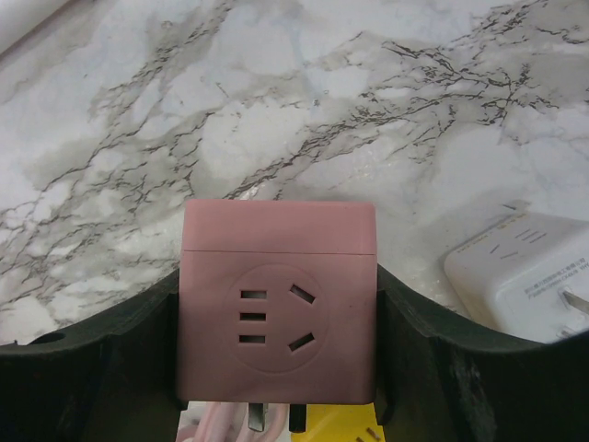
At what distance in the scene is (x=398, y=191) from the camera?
0.20 m

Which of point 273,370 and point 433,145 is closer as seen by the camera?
point 273,370

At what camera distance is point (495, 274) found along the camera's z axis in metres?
0.15

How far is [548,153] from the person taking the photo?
7.63 inches

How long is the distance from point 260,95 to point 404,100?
0.08m

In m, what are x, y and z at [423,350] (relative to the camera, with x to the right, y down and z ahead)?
(0.026, 0.026, 0.074)

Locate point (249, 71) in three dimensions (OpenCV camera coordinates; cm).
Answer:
(-2.8, -8.8, 21.0)

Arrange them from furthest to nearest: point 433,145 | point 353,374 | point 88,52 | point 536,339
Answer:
1. point 88,52
2. point 433,145
3. point 536,339
4. point 353,374

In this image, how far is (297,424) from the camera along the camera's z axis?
112mm

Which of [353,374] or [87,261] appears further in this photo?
[87,261]

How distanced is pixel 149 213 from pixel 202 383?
0.15m

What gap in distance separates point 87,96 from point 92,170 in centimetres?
4.6

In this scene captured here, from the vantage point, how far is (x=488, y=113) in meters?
0.20

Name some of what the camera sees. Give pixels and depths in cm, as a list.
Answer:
- pink cube socket (279, 304): 10.2 cm

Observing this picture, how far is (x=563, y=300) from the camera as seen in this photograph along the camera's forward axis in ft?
0.46

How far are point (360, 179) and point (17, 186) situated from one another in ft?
0.72

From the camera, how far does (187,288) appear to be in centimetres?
10.4

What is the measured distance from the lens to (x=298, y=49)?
8.12 inches
